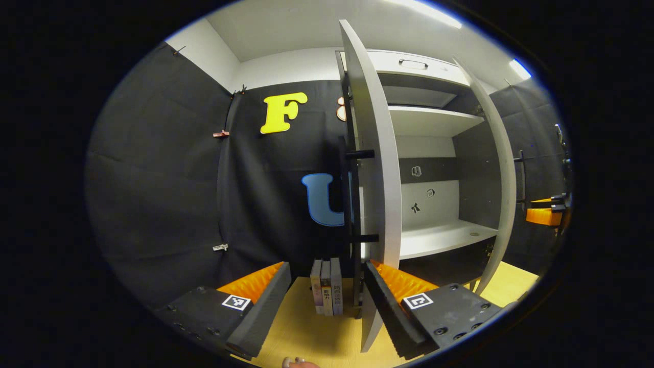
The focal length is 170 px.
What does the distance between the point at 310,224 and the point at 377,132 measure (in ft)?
2.71

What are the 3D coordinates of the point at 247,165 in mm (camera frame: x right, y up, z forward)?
(-438, 128, 824)

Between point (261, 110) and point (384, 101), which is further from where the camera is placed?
point (261, 110)

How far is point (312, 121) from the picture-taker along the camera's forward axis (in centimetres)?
90.6

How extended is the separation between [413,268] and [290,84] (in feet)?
4.57

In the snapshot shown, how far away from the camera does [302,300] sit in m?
0.55

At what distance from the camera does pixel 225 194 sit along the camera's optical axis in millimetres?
773

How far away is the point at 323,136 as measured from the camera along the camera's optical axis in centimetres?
90.6

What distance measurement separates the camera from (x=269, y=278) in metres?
0.11

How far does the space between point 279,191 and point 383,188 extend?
798 millimetres

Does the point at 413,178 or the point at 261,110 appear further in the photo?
the point at 261,110

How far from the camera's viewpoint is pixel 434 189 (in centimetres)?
59.1

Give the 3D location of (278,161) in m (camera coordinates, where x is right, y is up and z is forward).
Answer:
(-0.264, 0.151, 0.874)

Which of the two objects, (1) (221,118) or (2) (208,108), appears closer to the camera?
(2) (208,108)

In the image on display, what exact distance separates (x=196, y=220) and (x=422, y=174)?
40.60 inches

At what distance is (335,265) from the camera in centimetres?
54.3

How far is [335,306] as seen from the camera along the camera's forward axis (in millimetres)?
438
